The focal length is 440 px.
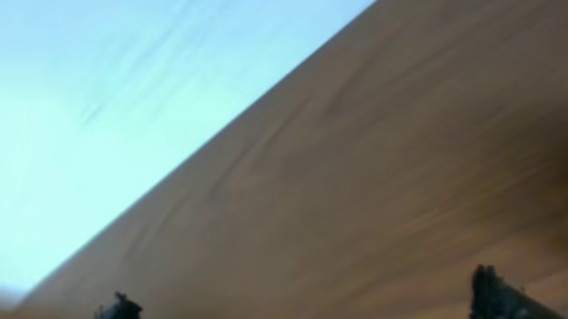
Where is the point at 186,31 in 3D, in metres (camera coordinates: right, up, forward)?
(-0.107, 0.141, 0.484)

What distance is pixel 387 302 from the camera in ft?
0.974

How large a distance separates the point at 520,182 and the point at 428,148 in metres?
0.077

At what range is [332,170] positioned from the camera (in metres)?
0.398

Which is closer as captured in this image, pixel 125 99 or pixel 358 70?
pixel 358 70

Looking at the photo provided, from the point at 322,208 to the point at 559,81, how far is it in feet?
0.666

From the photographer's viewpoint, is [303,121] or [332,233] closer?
[332,233]

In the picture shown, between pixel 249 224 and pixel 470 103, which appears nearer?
pixel 470 103

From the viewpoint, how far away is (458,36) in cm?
35.7

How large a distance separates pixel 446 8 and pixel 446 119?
0.117 m

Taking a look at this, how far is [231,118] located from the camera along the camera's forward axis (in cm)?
58.1

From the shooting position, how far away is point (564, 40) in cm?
28.6

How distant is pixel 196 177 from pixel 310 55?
223mm

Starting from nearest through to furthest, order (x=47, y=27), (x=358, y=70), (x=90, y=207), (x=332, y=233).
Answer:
(x=332, y=233) < (x=358, y=70) < (x=47, y=27) < (x=90, y=207)

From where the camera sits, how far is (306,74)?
1.648 ft

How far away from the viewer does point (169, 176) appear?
65.7 cm

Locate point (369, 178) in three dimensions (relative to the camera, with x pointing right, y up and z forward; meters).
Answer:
(0.071, -0.016, 0.360)

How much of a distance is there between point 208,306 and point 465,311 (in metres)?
0.274

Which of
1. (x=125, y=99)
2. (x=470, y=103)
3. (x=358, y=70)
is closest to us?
(x=470, y=103)

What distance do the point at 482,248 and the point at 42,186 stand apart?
0.638 metres

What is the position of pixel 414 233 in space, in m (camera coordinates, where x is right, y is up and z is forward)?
(0.093, -0.053, 0.306)

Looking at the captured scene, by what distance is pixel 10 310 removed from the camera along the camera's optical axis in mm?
939

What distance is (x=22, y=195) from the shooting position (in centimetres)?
68.0
